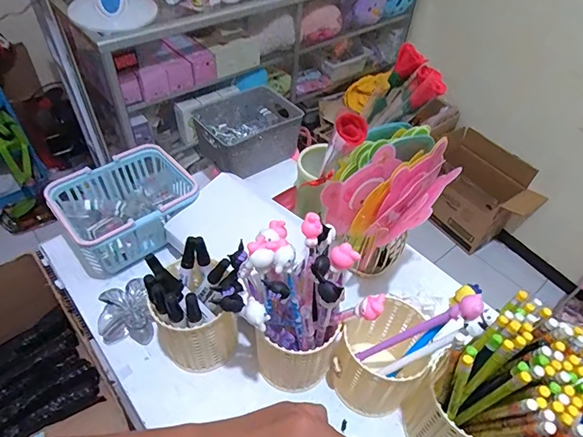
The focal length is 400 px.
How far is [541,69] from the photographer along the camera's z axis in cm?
162.3

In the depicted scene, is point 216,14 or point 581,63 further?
point 581,63

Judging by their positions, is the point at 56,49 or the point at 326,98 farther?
the point at 326,98

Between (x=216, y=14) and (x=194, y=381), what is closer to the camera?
(x=194, y=381)

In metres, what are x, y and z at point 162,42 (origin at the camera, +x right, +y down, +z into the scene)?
(-0.403, -0.552, 1.266)

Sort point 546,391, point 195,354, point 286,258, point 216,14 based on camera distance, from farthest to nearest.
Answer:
point 216,14
point 195,354
point 286,258
point 546,391

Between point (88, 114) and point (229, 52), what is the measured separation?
77.2 cm

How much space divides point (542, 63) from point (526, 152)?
0.36 metres

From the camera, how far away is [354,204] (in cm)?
43.3

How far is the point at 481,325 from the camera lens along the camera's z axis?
0.33 m

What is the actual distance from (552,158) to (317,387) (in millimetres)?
1673

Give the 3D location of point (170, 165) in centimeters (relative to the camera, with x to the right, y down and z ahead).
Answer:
(-17.5, -7.7, 58.3)

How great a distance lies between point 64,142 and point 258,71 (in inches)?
39.45

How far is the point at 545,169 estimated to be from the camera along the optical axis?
1.70 m

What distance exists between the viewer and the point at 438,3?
70.99 inches

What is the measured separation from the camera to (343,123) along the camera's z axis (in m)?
0.32

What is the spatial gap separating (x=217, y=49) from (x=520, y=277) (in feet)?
5.37

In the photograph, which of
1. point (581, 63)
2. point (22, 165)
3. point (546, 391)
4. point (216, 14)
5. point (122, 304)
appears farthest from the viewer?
point (22, 165)

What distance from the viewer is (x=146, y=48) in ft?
4.00

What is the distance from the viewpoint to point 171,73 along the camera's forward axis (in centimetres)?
132.2

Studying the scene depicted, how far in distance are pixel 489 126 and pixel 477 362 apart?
1789mm

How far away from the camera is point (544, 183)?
1.72m

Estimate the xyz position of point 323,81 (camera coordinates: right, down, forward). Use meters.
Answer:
(0.149, -0.643, 1.886)
